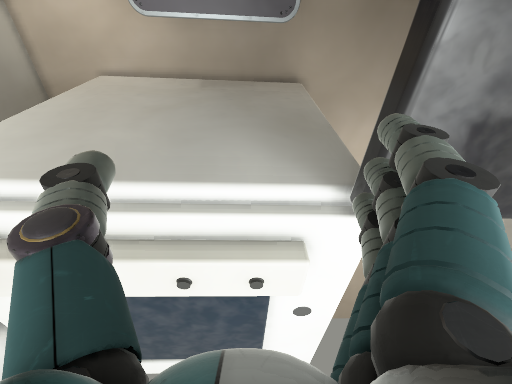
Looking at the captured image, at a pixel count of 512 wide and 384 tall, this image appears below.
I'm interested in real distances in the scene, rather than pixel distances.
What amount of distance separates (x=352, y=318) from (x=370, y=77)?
4.216 ft

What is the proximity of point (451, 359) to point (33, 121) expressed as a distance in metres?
0.92

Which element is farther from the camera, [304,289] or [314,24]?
[314,24]

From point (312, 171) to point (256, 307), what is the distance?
359mm

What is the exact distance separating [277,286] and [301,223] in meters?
0.14

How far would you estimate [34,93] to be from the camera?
3.557 feet

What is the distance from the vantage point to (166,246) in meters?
0.46

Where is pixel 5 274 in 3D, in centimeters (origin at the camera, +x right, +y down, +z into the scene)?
(-45.5, 15.0, 43.7)

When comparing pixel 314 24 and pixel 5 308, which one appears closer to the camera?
pixel 5 308

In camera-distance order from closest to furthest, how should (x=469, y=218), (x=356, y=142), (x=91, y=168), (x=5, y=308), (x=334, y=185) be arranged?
1. (x=469, y=218)
2. (x=91, y=168)
3. (x=334, y=185)
4. (x=5, y=308)
5. (x=356, y=142)

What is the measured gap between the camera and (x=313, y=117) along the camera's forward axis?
2.549 feet

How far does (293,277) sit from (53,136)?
2.167 feet

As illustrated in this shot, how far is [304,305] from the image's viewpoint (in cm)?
65.4

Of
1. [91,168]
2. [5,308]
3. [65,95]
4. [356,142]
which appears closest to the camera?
[91,168]

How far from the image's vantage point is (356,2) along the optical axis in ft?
3.19

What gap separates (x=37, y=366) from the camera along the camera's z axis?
68mm

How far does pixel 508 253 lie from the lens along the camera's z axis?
7.0 centimetres

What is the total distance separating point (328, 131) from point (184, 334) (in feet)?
2.31

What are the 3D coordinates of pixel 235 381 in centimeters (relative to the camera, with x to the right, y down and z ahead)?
(-0.3, 3.0, 3.8)

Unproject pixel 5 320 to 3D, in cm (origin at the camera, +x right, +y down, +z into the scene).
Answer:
(-68.7, 35.2, 65.9)

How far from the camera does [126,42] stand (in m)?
1.03

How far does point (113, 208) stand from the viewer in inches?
17.64

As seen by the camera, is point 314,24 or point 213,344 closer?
point 213,344
